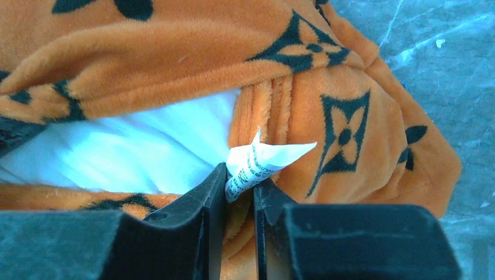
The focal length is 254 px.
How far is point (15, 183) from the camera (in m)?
0.140
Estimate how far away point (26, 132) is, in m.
0.129
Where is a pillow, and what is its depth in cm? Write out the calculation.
Position in the image: (134, 152)
Edges: (4, 180), (226, 139)
Span in pixels = √((226 − 4)² + (180 − 139)²) = 226 px
Actual span ≈ 12.6 cm
Distance = focal length × actual span ÷ span in pixels = 254 × 12.6 ÷ 226 = 14.2 cm
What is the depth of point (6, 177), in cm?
13.9
